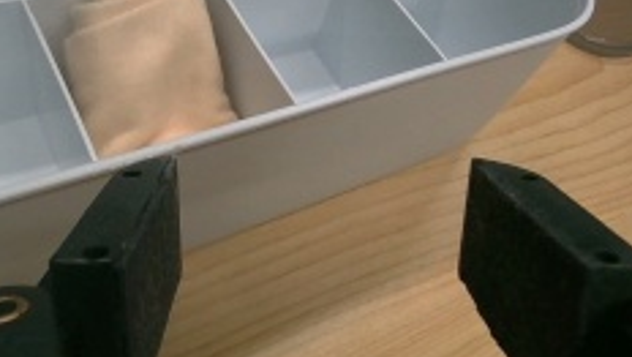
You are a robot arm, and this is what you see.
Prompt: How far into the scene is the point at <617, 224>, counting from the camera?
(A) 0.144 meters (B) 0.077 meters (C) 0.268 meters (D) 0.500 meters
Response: C

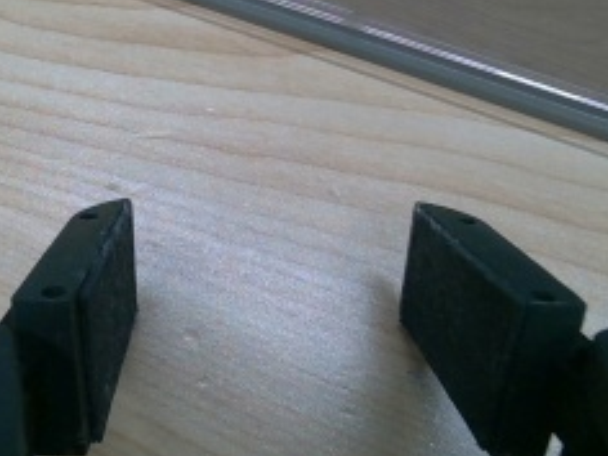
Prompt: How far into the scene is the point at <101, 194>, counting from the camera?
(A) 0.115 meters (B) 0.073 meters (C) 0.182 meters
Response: A

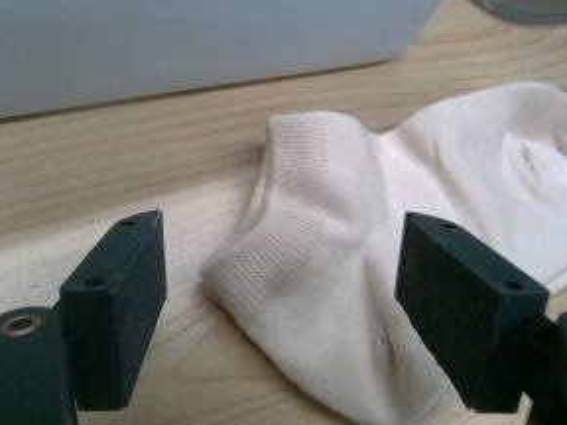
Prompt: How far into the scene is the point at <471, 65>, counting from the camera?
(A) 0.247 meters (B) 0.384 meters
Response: A

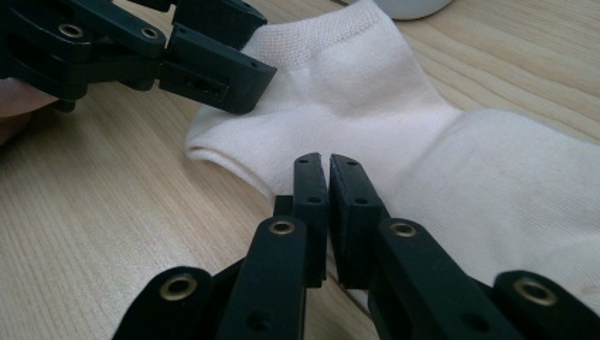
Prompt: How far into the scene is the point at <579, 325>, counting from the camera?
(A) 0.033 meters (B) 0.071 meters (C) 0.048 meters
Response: C

